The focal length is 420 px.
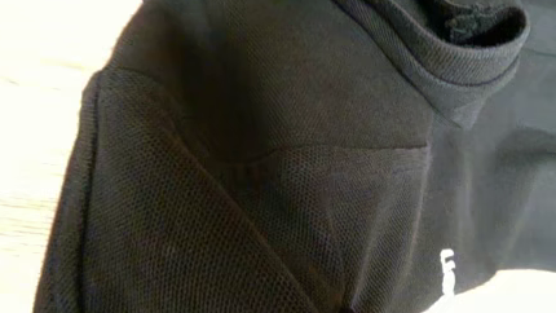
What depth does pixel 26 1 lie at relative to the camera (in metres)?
0.210

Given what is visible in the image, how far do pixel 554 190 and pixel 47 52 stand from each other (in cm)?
26.7

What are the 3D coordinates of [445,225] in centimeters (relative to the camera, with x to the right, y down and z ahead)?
(8.6, 3.6, 20.7)

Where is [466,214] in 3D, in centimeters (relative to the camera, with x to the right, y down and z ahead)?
(10.0, 3.1, 21.2)

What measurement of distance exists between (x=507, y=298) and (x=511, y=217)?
0.061m

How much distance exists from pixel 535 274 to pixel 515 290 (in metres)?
0.016

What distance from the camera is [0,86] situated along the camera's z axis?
22.2 cm

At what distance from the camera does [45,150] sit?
230mm

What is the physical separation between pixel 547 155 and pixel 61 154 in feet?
0.832

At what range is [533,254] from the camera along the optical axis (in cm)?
22.7

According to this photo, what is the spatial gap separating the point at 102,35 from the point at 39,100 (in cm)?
4.7

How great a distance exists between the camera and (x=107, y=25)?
210 millimetres

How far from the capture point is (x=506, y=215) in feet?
0.706

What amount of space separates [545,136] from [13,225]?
0.951 ft

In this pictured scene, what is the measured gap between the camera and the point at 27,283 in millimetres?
253

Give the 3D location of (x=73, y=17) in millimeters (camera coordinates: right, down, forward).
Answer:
(-94, -64, 210)

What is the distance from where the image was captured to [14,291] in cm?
25.5

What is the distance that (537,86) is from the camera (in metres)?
0.200
